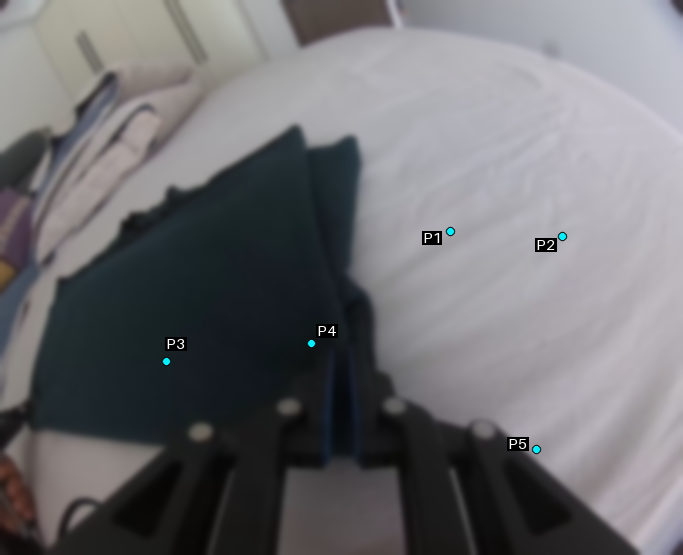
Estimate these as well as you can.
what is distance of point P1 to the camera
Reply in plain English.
The camera is 0.156 m from point P1.
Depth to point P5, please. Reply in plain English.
It's about 0.078 m away.
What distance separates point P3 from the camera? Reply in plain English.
I'd say 0.147 m.
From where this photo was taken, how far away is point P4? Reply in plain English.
Looks like 0.127 m.
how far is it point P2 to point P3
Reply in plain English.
Close to 0.242 m.
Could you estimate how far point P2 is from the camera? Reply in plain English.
Approximately 0.124 m.
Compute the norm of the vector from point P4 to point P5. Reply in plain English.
About 0.110 m, straight-line.
